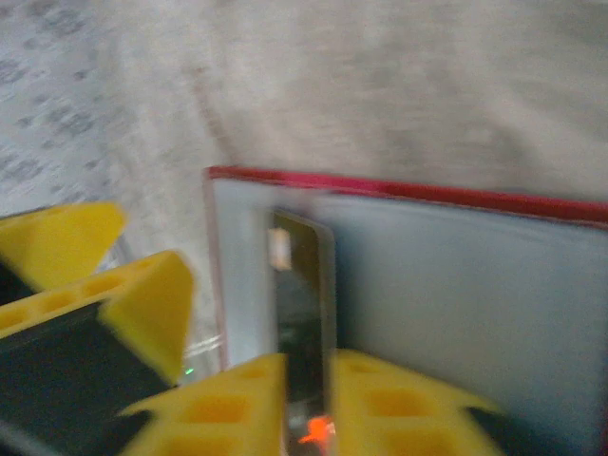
depth reading for the surface at (310,41) = 10.0 cm
the surface at (389,162)/the surface at (252,83) farther from lens = the surface at (252,83)
estimated depth of the surface at (246,244) = 15.1 cm
the surface at (438,52) depth = 7.0 cm
depth to the surface at (428,77) = 7.2 cm
